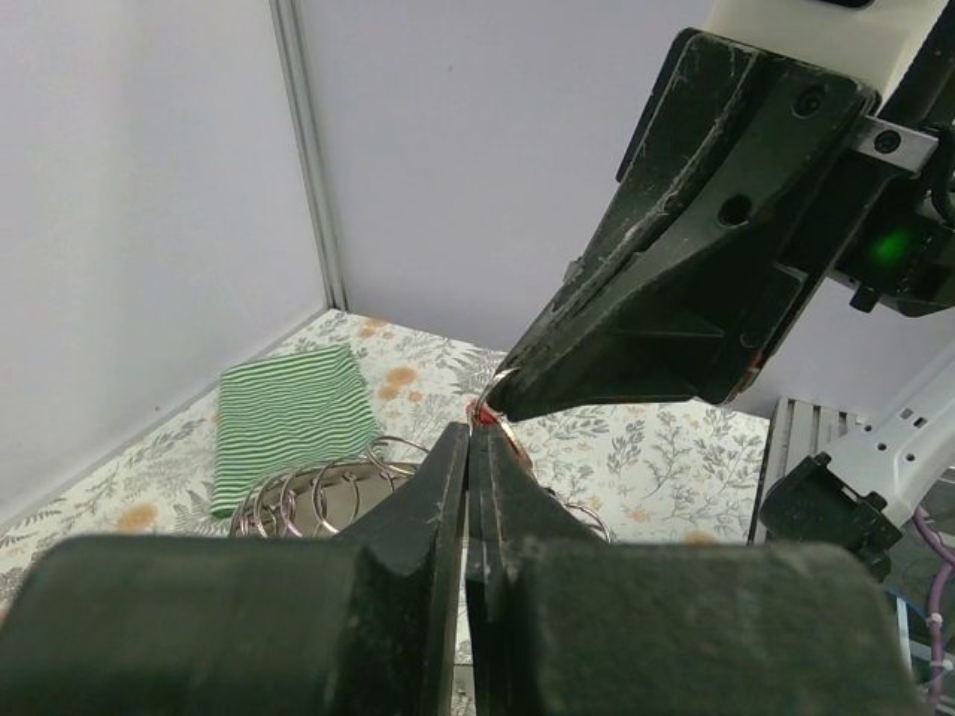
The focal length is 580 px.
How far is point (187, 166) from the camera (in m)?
0.730
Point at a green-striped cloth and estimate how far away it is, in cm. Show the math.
Position in the image: (293, 410)
Opposite edges: (217, 448), (363, 378)
Size in pixels = sqrt((363 - 217)^2 + (448 - 378)^2) = 162 px
Actual size ≈ 20.2 cm
Distance = focal length * actual size / size in pixels = 580 * 20.2 / 162 = 72.3 cm
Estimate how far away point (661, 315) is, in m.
0.171
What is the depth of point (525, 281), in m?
0.849
